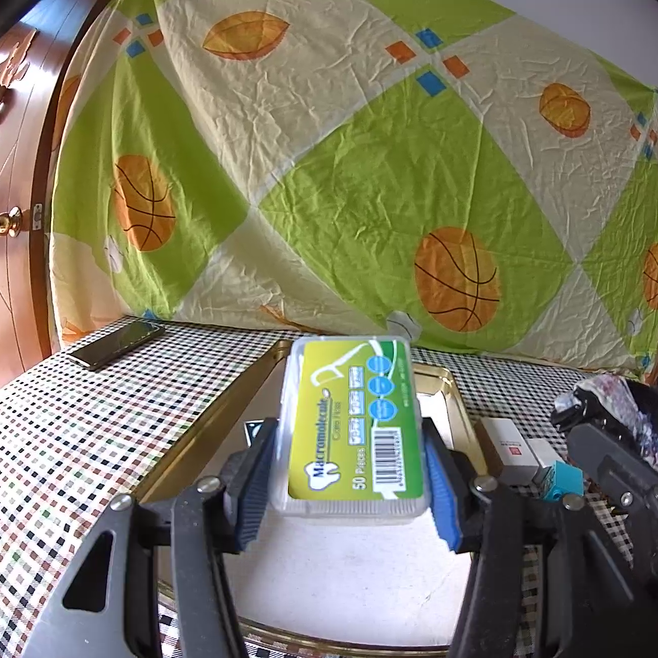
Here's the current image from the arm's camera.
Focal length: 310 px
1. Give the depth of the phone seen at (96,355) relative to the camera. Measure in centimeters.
31.6 cm
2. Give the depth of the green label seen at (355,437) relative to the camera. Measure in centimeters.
10.0 cm
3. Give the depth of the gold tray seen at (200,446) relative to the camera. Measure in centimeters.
19.4 cm
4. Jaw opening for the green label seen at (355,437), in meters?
0.042 m
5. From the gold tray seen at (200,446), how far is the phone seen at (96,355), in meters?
0.270 m
